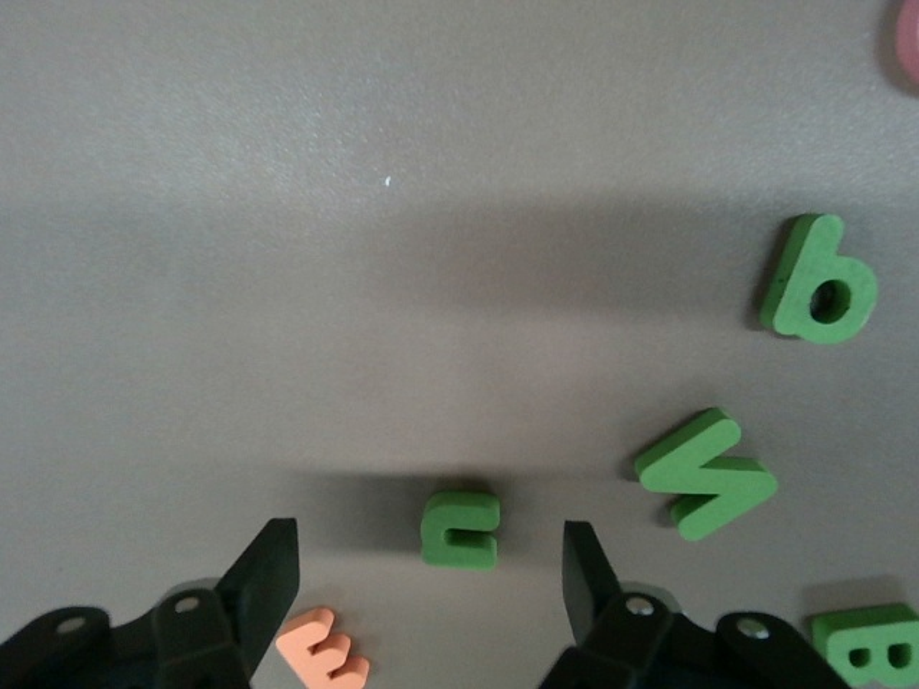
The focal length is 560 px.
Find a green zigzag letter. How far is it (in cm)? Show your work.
Pixel: (720, 488)
Edge pixels: (674, 432), (734, 518)
Span in the image = sqrt((734 - 674)**2 + (518 - 432)**2) = 105 px
True span ~ 3.2 cm
Depth = focal length * true span / span in the image = 560 * 3.2 / 105 = 17.1 cm
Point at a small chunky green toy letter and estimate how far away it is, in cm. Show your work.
Pixel: (822, 297)
Edge pixels: (780, 263), (874, 301)
Span in the image = sqrt((874 - 780)**2 + (301 - 263)**2) = 101 px
True span ~ 2.6 cm
Depth = focal length * true span / span in the image = 560 * 2.6 / 101 = 14.4 cm
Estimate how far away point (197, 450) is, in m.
0.179
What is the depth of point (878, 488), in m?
0.169
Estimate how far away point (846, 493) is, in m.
0.170
